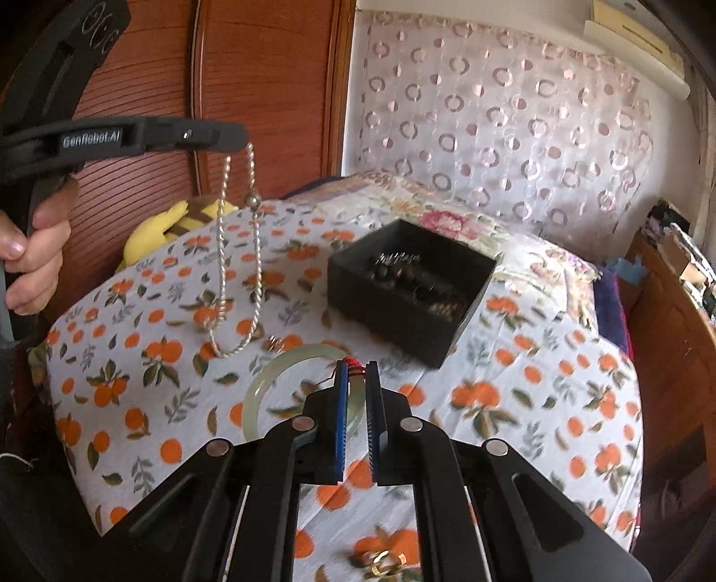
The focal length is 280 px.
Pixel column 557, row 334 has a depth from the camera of 264 millimeters.
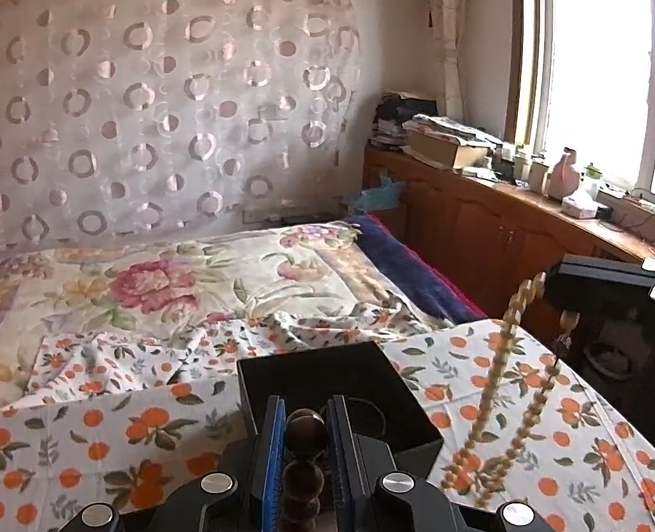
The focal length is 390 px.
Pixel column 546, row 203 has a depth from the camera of 1405 millimeters.
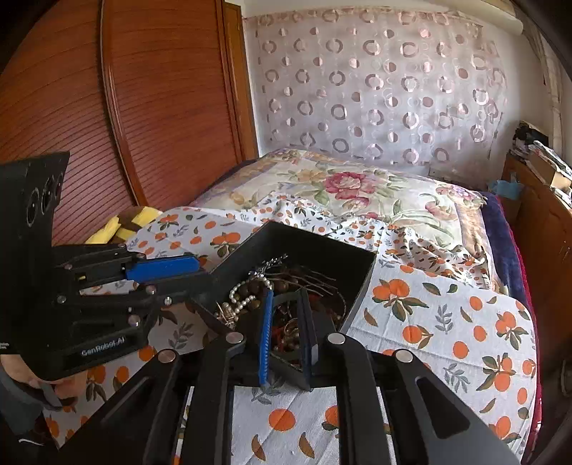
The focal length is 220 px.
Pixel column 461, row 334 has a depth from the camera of 161 millimeters.
